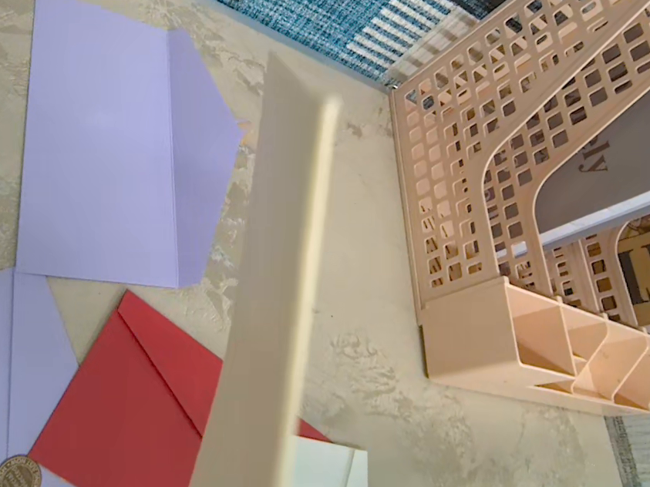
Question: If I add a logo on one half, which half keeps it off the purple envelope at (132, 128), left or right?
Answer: Right.

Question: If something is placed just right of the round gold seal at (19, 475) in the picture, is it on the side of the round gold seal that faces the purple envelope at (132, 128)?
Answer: Yes.

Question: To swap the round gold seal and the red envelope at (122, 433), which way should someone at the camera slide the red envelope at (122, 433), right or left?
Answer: Left.

